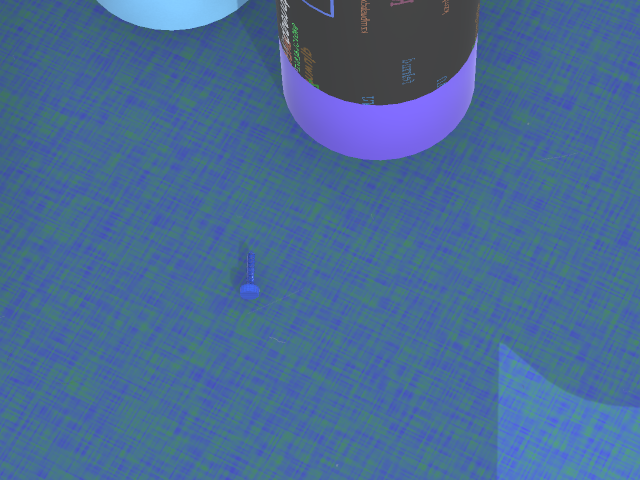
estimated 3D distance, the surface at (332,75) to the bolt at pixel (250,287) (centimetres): 8.4
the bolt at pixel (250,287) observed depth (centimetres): 79.7
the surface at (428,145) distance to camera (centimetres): 83.0
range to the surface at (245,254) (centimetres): 81.2
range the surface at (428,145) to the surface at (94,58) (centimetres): 13.9
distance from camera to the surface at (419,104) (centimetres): 80.0
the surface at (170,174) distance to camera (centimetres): 82.9
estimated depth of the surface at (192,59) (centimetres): 85.4
